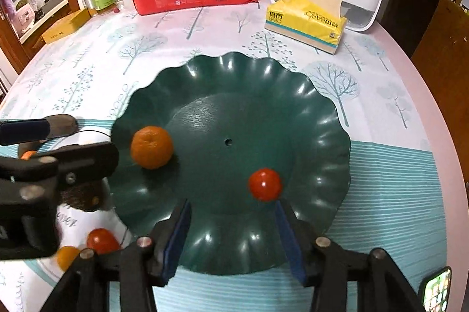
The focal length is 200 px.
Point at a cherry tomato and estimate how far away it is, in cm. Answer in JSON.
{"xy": [265, 184], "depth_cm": 15.5}
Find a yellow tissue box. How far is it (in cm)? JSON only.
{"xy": [304, 22], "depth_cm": 26.6}
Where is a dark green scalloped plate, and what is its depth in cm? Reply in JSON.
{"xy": [248, 108], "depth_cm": 21.8}
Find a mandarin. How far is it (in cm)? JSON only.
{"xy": [151, 148], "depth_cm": 16.5}
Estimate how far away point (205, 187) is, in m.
0.177
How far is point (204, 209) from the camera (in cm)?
16.7
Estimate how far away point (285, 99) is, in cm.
21.9
